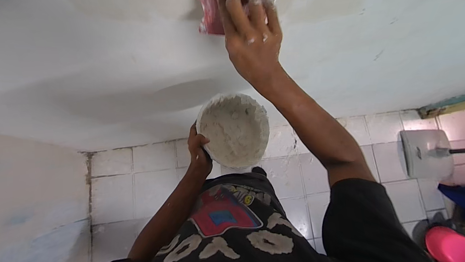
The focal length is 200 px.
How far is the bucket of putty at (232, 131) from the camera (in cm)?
51.7
